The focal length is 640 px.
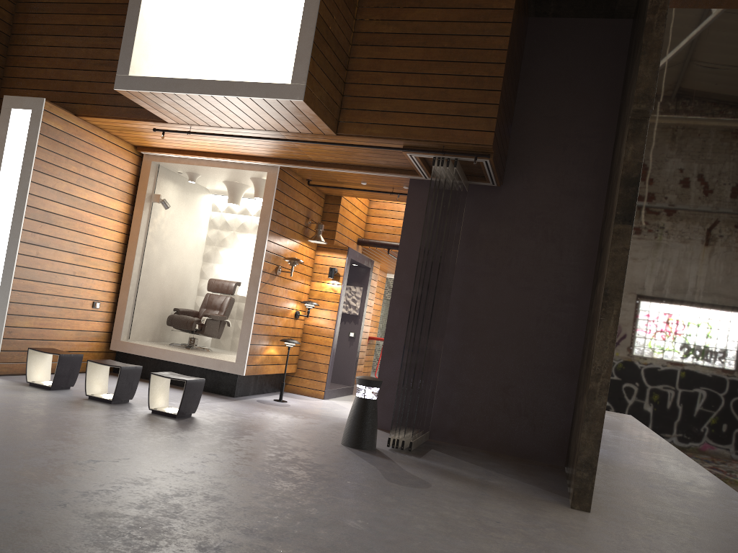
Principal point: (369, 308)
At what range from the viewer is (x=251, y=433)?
609 centimetres

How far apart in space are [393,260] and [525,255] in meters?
5.11

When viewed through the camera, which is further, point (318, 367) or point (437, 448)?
point (318, 367)

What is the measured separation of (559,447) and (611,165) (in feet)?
10.3

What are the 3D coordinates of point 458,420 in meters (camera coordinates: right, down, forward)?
(1.04, 1.30, 7.38)

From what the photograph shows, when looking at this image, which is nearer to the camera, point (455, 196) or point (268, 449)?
point (268, 449)

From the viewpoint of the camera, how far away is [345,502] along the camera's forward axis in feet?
13.9

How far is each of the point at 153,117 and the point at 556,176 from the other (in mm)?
4592

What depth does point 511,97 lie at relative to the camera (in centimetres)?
698

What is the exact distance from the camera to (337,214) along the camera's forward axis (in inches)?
381

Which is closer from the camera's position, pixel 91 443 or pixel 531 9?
pixel 91 443

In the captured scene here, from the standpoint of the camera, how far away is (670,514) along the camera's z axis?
18.0ft

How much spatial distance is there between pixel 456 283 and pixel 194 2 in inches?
168

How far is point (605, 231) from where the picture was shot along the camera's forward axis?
612cm

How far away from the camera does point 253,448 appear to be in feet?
17.8

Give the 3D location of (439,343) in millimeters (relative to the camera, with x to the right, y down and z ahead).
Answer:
(772, 390, 7013)

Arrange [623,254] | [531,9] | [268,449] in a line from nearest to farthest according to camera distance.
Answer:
[623,254] < [268,449] < [531,9]

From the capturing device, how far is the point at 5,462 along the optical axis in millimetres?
3910

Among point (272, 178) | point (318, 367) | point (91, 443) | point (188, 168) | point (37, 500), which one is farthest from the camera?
point (318, 367)

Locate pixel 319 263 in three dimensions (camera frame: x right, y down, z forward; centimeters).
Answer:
(-75, -69, 969)

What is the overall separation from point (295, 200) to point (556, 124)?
3.53 meters

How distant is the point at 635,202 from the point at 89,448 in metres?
4.58

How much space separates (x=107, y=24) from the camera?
7.42 m
